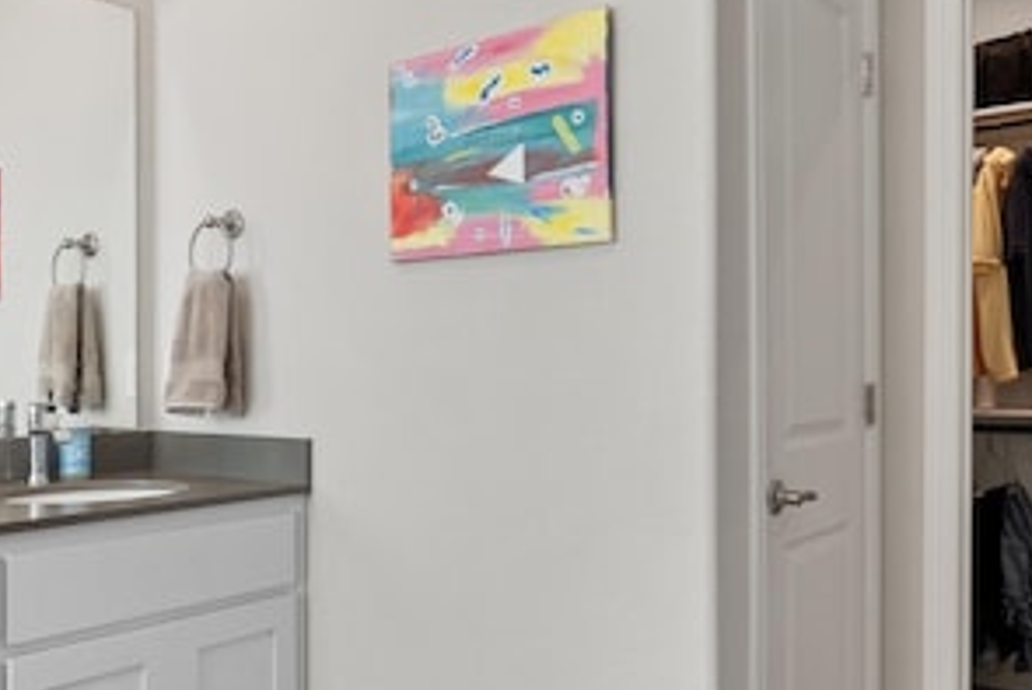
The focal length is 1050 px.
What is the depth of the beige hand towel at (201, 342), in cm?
233.8
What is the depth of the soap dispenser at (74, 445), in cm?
242.4
